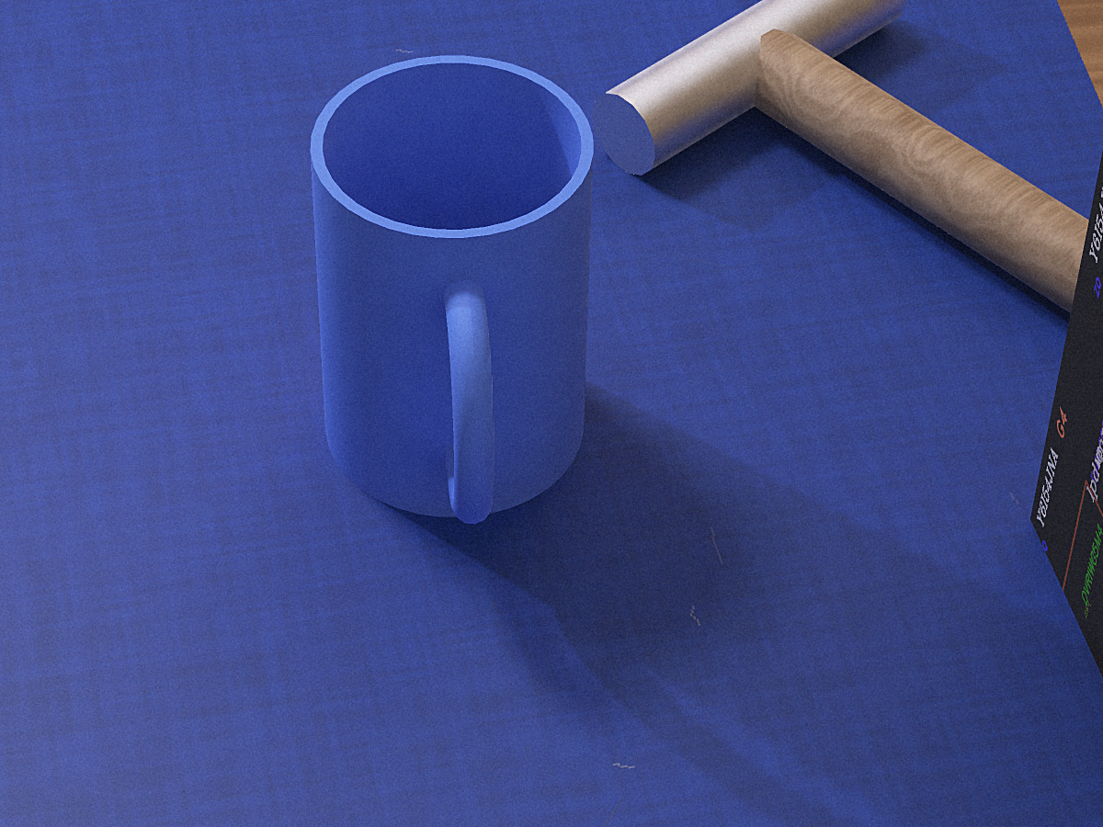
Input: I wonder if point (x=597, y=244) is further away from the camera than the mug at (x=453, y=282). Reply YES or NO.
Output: YES
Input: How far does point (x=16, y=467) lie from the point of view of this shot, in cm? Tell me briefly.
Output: Looks like 78.1 centimeters.
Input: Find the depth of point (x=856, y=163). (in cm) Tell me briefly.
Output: 85.8 centimeters, roughly.
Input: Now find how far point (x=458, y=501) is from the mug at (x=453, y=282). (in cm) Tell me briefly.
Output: About 5.4 centimeters.
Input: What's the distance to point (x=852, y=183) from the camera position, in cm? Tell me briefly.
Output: About 87.0 centimeters.
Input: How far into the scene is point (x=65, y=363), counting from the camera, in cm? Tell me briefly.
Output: I'd say 81.0 centimeters.
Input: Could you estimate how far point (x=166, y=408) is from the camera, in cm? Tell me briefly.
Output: Roughly 79.8 centimeters from the viewpoint.
